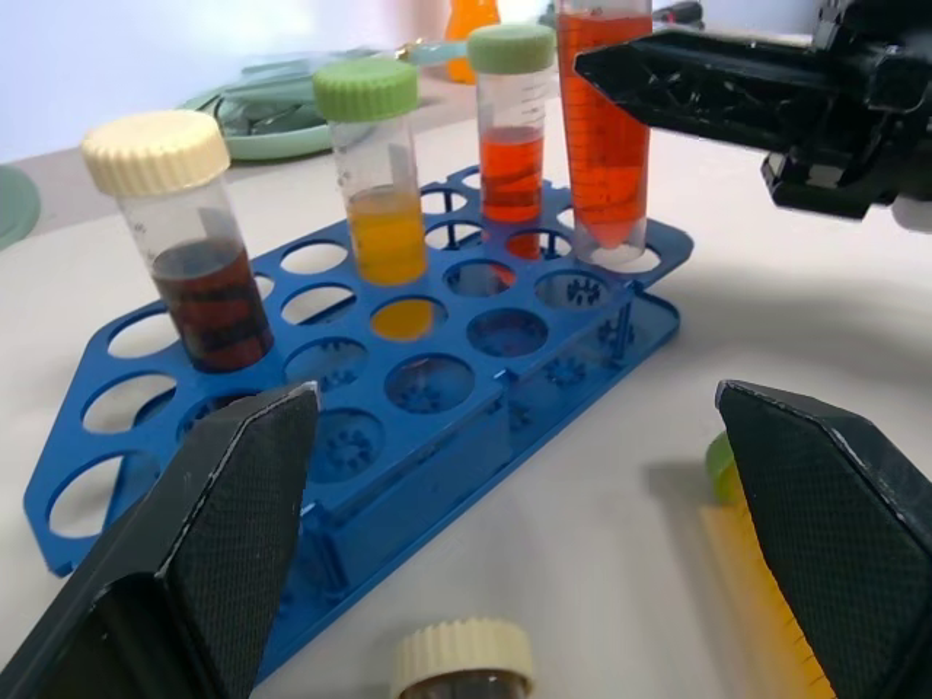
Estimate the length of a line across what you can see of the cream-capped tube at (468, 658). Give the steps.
Actual span ~ 3.2 cm
Opposite edges: (395, 658), (532, 658)
Span in pixels = 532 - 395 = 137 px
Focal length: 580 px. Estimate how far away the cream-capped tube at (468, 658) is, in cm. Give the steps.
Distance from the camera = focal length * actual span / span in pixels = 580 * 3.2 / 137 = 13.5 cm
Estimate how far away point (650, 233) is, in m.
0.244
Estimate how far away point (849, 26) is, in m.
0.158
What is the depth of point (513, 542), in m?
0.189
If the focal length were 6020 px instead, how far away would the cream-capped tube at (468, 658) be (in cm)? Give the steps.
Distance from the camera = focal length * actual span / span in pixels = 6020 * 3.2 / 137 = 140.6 cm
